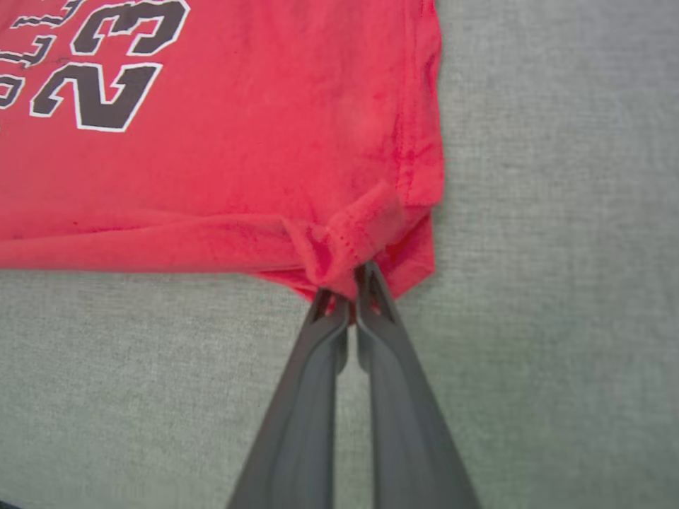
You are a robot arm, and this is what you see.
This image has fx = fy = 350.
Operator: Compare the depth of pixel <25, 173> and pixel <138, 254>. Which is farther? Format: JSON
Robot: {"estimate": "pixel <25, 173>"}
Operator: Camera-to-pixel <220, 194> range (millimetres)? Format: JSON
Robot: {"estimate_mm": 151}
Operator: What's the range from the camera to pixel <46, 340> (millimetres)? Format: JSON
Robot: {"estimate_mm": 163}
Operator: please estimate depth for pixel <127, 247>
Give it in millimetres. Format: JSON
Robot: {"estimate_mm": 146}
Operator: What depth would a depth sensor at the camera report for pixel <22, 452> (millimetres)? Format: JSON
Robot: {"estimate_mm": 156}
